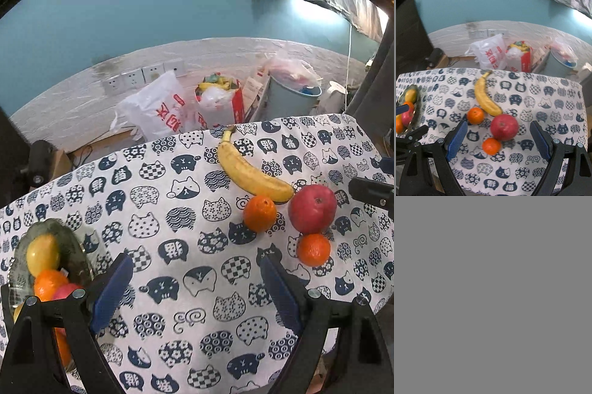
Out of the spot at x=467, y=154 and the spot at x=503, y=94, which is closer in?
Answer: the spot at x=467, y=154
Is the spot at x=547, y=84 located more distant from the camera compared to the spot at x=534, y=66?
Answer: nope
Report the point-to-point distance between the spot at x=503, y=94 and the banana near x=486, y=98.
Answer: 6.1 cm
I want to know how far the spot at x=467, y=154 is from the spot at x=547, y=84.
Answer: 34.0 cm
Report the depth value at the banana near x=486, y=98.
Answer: 26.6 cm
